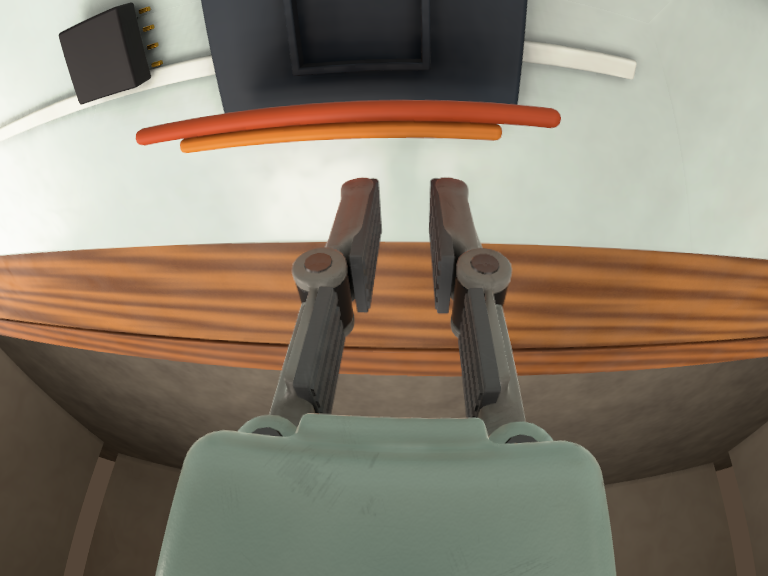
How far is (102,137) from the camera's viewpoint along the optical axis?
0.694ft

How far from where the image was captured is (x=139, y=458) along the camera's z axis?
4064mm

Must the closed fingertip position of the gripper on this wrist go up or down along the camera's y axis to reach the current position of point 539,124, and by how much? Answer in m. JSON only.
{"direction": "up", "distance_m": 0.026}

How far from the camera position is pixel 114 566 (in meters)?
3.025

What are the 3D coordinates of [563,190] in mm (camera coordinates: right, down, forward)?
(116, -63, 229)

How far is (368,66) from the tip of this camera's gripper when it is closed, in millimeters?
88

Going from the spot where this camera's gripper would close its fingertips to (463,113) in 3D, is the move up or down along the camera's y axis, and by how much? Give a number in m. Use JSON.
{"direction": "up", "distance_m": 0.027}

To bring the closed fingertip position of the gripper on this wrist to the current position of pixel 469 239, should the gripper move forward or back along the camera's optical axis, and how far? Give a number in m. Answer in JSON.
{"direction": "back", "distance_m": 0.024}

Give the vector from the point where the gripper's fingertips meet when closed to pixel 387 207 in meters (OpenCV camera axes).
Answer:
(-0.005, -0.031, 0.115)

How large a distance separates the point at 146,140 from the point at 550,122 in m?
0.125

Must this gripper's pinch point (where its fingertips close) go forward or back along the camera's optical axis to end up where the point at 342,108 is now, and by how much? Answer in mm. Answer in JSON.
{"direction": "back", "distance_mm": 35}

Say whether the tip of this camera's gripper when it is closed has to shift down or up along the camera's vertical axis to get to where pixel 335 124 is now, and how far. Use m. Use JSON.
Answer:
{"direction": "up", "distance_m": 0.026}

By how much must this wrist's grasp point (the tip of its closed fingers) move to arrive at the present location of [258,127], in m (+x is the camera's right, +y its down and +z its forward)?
(-0.044, -0.026, -0.030)

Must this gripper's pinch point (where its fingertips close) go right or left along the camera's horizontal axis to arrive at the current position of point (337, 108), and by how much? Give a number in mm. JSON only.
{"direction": "left", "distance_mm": 20}

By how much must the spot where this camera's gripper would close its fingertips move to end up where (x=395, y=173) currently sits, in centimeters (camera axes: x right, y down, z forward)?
(0.0, -4.9, 9.7)

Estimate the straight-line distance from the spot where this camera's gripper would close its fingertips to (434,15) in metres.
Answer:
0.108

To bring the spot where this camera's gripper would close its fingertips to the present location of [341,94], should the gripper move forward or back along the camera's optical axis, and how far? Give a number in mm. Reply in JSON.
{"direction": "forward", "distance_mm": 48}

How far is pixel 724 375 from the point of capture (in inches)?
77.76
